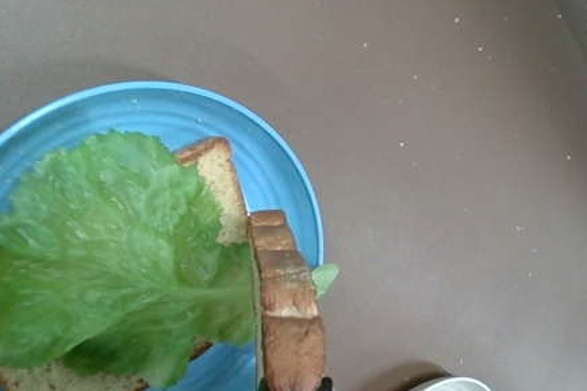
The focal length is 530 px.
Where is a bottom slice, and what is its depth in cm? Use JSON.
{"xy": [39, 383], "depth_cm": 24.4}
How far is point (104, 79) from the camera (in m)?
0.258
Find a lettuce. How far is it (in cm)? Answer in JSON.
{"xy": [114, 265], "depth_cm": 22.8}
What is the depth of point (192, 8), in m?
0.276
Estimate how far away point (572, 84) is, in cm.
50.3
